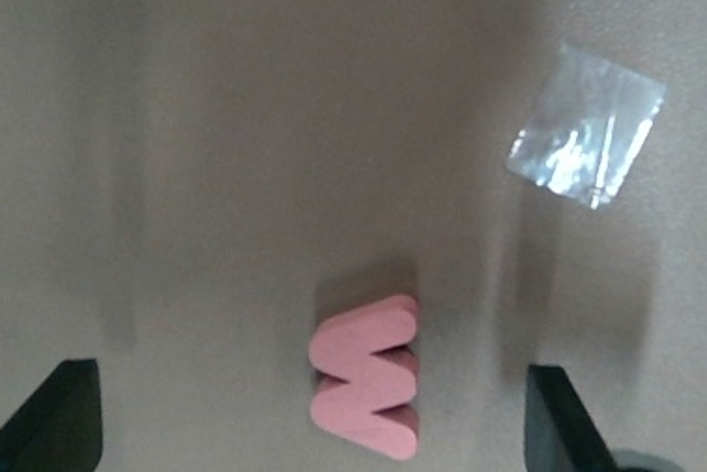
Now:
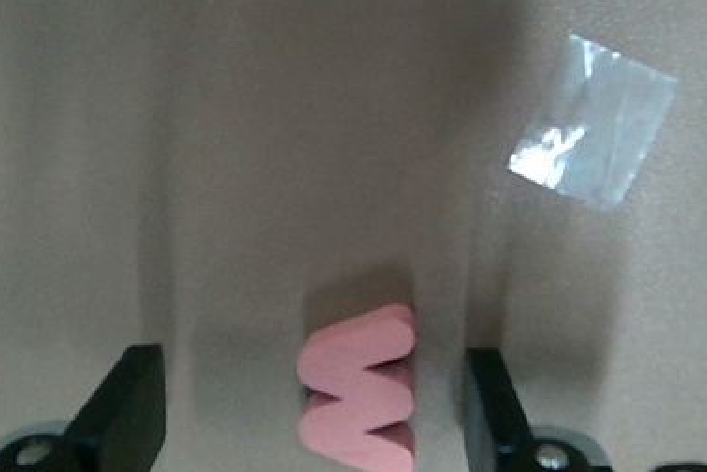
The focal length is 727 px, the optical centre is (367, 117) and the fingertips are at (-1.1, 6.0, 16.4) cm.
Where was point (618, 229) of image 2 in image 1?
[608, 225]
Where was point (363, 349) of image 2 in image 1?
[370, 336]
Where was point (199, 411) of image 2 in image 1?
[219, 392]
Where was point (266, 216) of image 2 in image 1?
[280, 211]
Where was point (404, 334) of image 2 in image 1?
[408, 322]
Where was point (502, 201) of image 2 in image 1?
[501, 197]
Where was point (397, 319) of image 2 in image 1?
[401, 308]
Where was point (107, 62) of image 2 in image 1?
[133, 67]
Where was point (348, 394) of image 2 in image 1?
[356, 377]
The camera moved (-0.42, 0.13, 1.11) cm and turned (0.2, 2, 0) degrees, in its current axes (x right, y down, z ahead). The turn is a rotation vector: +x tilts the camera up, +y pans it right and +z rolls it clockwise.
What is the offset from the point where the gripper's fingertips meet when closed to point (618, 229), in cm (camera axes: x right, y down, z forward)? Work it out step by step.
In image 1: (608, 225)
Lens distortion: small
With the camera's turn undone = (608, 225) rotated by (-0.2, -2, 0) degrees = (580, 226)
Parallax in x = 580 − 618 = -38 px
Pixels from centre = 580 − 367 = 213 px
Depth = (focal length × move right − pixels from centre × move ahead) / parallax = (727 × (-0.42) − 213 × 1.11) / (-38) = (-305.34 − 236.43) / (-38) = -541.77 / (-38) = 14.3 cm
Right of the camera = (x − centre x) × depth / focal length = (618 − 367) × 14.3 / 727 = 4.9 cm
Down from the camera = (y − centre y) × depth / focal length = (229 − 117) × 14.3 / 727 = 2.2 cm
From the fingertips = (right, down, depth) − fingertips = (4.9, 2.2, 14.3) − (-1.1, 6.0, 16.4) = (6.0, -3.8, -2.1) cm
Between the fingers? no
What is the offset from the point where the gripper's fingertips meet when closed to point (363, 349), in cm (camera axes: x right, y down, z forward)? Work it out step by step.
In image 1: (370, 336)
Lens distortion: small
With the camera's turn undone = (370, 336) rotated by (-0.2, -2, 0) degrees = (345, 339)
Parallax in x = 345 − 363 = -18 px
Pixels from centre = 345 − 367 = -22 px
Depth = (focal length × move right − pixels from centre × move ahead) / parallax = (727 × (-0.42) − (-22) × 1.11) / (-18) = (-305.34 − (-24.42)) / (-18) = -280.92 / (-18) = 15.6 cm
Right of the camera = (x − centre x) × depth / focal length = (363 − 367) × 15.6 / 727 = -0.1 cm
Down from the camera = (y − centre y) × depth / focal length = (349 − 117) × 15.6 / 727 = 5.0 cm
From the fingertips = (right, down, depth) − fingertips = (-0.1, 5.0, 15.6) − (-1.1, 6.0, 16.4) = (1.0, -1.0, -0.8) cm
Between the fingers? maybe
